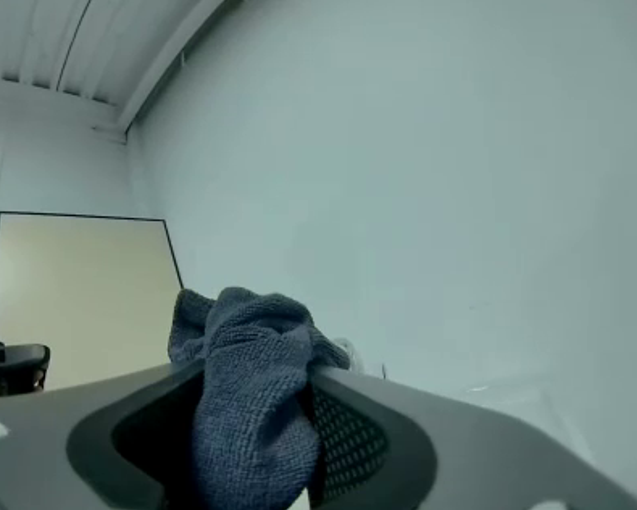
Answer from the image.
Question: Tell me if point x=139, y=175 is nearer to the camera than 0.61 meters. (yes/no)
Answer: No

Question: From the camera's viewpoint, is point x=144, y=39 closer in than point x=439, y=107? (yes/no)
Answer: No

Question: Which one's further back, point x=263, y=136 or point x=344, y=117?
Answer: Point x=263, y=136

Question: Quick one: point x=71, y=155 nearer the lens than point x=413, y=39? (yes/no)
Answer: No

